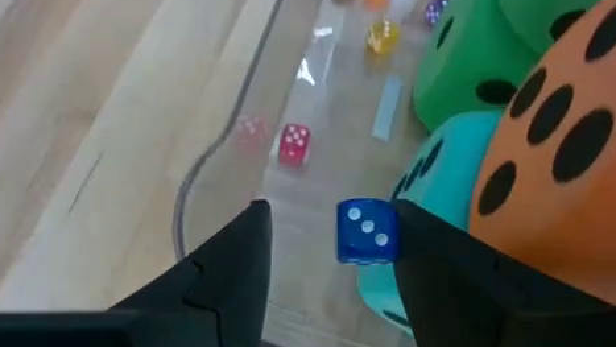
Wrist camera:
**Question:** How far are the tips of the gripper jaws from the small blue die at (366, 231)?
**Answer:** Roughly 1.5 centimeters.

